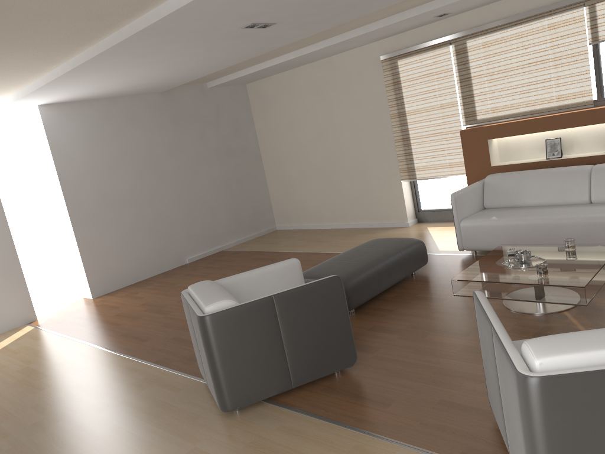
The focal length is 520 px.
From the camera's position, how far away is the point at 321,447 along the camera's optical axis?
265 cm

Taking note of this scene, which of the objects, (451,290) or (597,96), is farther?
(597,96)

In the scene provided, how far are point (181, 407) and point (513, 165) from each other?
4.51 meters

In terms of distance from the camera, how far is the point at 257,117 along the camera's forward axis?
8.76 meters

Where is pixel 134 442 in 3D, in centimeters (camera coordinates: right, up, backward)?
(-98, -126, -307)

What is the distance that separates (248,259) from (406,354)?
4.11 metres

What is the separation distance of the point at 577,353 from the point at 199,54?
181 inches

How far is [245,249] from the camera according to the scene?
26.2 feet

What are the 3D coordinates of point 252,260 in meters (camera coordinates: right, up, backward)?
(-0.68, -0.46, -7.17)

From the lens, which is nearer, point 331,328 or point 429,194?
point 331,328

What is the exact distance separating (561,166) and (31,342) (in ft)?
19.4

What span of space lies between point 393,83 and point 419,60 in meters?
0.46

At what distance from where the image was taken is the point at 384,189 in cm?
739

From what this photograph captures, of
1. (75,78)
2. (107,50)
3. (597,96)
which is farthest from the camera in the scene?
(597,96)

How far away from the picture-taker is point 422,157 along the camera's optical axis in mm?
6826

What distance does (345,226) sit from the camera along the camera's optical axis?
26.4ft

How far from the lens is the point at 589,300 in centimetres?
329

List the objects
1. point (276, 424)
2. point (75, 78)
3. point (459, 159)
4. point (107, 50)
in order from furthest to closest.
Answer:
point (459, 159) > point (75, 78) > point (107, 50) > point (276, 424)

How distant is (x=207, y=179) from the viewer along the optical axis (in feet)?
26.7

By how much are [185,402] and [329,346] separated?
103cm

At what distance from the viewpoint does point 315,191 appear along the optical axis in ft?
27.3

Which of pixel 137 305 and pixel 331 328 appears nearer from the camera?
pixel 331 328

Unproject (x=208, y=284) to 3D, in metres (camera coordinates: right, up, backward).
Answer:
(-0.62, -0.38, -3.47)
